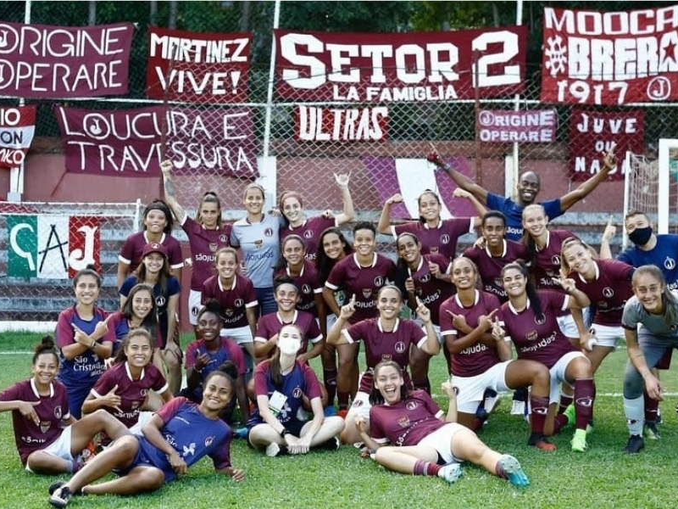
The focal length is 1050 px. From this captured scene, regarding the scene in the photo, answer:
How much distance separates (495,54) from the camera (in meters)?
13.1

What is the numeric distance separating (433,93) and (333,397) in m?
6.09

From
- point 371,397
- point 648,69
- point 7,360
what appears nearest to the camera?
point 371,397

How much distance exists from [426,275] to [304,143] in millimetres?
6272

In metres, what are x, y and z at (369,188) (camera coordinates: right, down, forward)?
(0.39, -0.85, 13.56)

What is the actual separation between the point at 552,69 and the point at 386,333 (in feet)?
23.3

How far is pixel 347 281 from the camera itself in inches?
295

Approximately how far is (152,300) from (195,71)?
665cm

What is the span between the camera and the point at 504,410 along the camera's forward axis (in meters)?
7.84

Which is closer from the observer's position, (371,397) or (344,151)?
(371,397)

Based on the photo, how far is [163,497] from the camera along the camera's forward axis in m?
5.29

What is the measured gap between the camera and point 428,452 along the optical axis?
5.79m

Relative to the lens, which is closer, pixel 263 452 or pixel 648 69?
pixel 263 452

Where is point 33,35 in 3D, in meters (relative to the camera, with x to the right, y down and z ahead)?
(-3.88, -2.78, 13.39)

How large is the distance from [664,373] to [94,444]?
5.76 meters

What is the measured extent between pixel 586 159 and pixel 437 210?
6213 mm

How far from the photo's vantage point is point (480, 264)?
749 centimetres

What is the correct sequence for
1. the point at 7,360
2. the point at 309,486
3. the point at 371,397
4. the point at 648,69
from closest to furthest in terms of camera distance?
the point at 309,486 < the point at 371,397 < the point at 7,360 < the point at 648,69

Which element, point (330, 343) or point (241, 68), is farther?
point (241, 68)

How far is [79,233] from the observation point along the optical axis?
12.3 m

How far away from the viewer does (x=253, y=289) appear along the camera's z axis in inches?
303

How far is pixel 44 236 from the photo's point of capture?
12316mm

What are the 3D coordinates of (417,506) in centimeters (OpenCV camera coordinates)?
(37, 120, 499)
